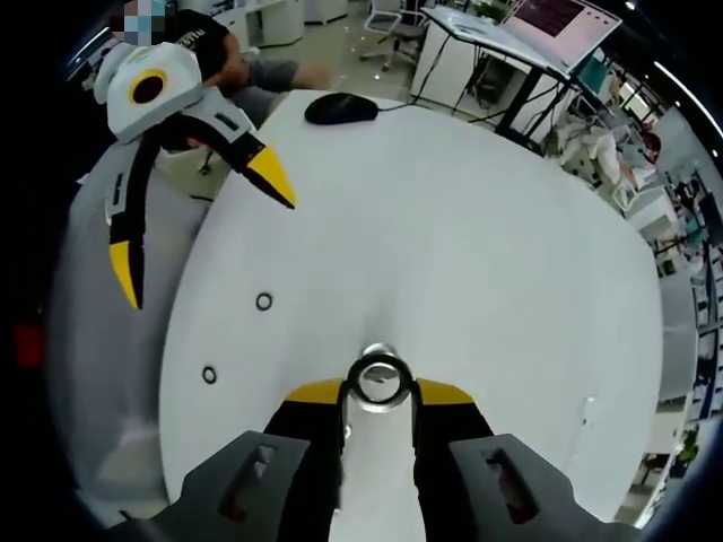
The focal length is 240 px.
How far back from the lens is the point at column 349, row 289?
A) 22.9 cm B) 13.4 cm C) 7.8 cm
A

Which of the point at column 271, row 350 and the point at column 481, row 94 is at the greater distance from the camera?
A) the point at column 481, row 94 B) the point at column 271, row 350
A

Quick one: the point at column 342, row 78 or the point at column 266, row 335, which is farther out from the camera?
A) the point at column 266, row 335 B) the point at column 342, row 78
B

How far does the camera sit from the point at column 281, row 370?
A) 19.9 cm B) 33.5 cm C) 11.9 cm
A

